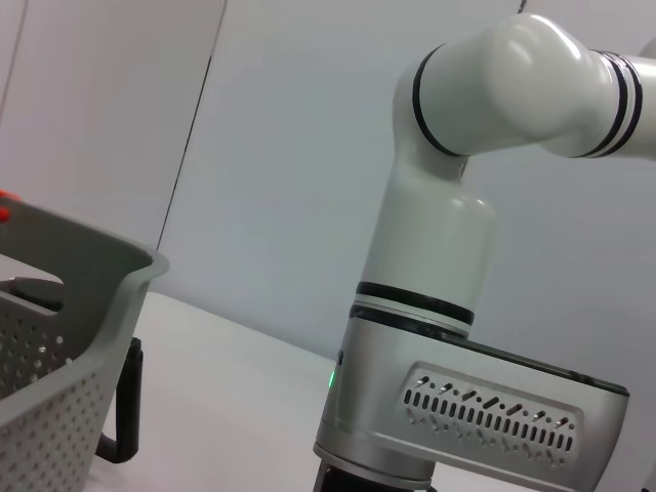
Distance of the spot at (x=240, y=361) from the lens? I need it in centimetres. about 76.6 centimetres
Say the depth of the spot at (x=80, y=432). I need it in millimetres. about 322 millimetres
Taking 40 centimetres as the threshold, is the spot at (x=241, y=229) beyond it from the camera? yes
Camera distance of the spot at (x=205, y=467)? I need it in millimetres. about 520 millimetres
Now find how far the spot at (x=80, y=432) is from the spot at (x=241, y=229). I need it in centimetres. about 61.1 centimetres
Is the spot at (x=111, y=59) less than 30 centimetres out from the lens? no
